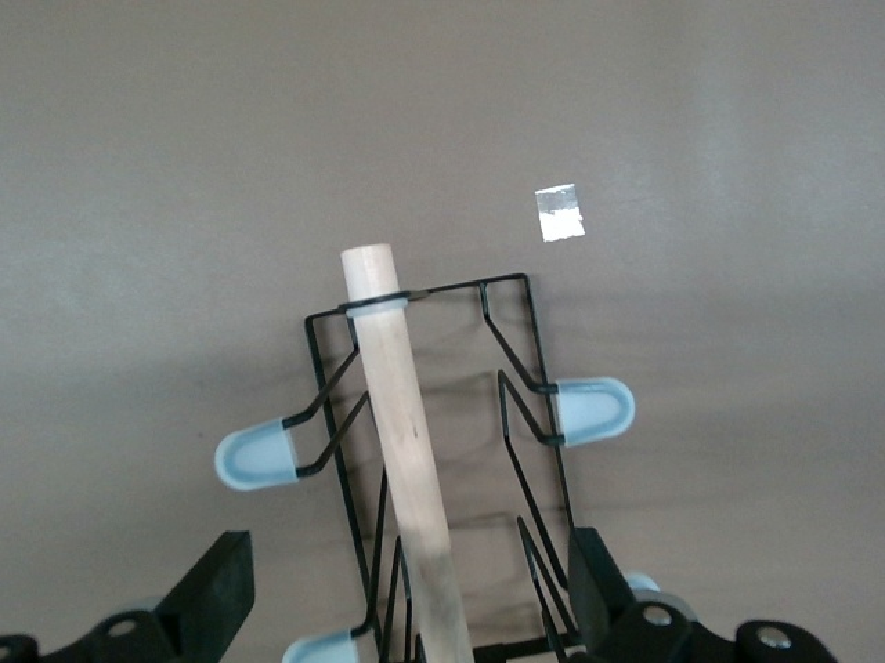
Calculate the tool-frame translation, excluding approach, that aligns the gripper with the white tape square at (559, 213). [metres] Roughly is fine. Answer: right 0.07 metres / up 0.12 metres
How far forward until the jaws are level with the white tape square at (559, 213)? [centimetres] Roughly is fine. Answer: 16 centimetres
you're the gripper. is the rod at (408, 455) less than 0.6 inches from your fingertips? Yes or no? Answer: no
